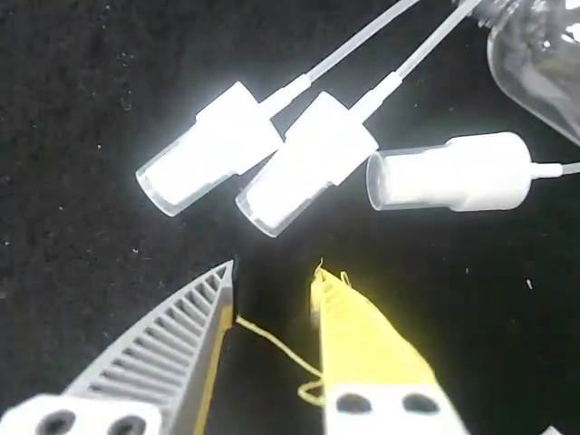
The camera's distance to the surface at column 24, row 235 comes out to 14.0 cm.
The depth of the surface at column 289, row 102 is 13.9 cm.
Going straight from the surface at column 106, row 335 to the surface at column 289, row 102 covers 9.9 cm.
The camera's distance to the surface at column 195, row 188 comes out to 13.0 cm.
